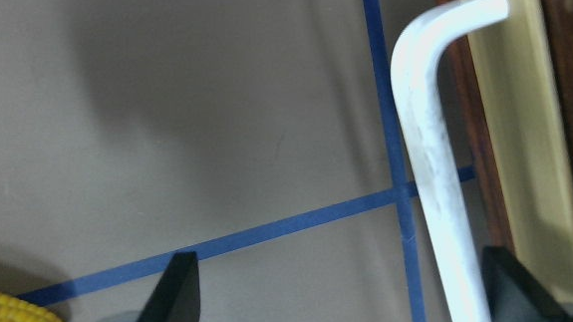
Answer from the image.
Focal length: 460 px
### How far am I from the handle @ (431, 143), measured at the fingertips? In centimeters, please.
5.9

